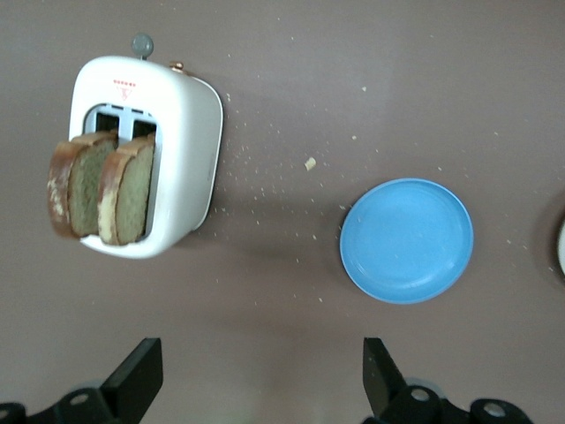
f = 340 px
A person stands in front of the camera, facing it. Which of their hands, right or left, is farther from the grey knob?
left

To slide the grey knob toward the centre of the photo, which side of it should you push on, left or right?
left

